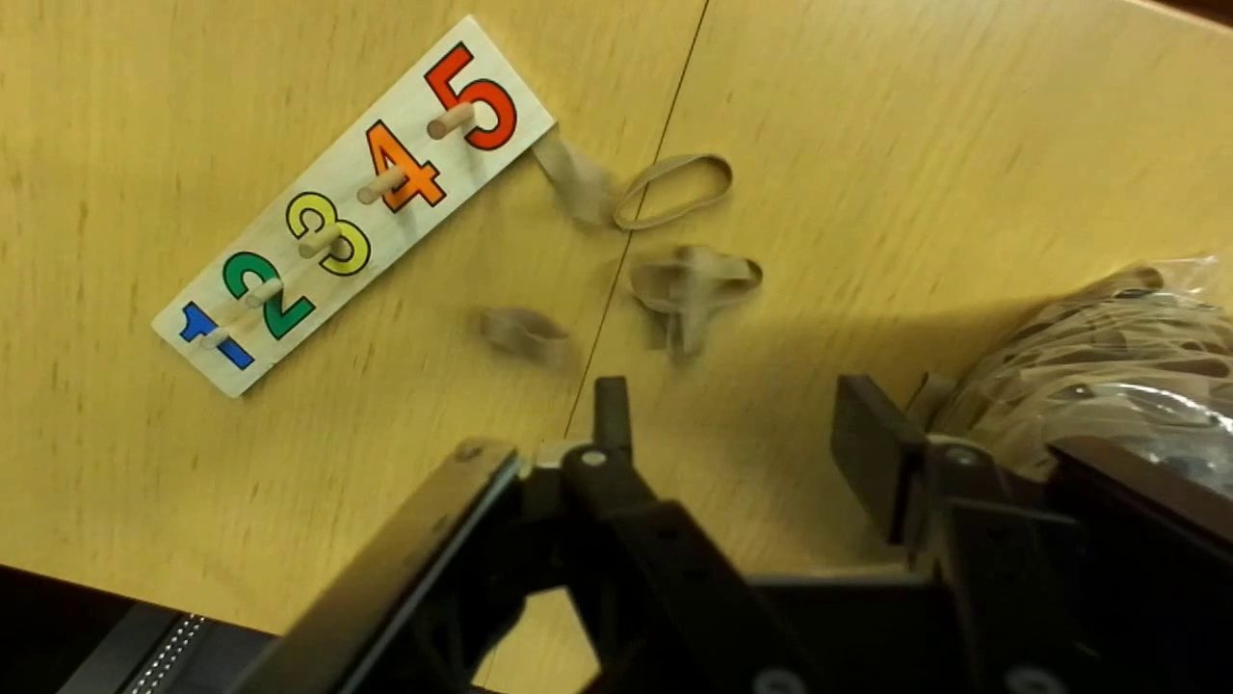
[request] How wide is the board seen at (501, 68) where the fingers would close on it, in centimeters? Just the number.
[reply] 5.4
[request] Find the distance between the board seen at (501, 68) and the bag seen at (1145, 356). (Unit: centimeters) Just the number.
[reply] 26.0
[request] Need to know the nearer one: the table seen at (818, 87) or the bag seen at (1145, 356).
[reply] bag
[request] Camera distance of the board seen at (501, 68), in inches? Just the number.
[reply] 11.2
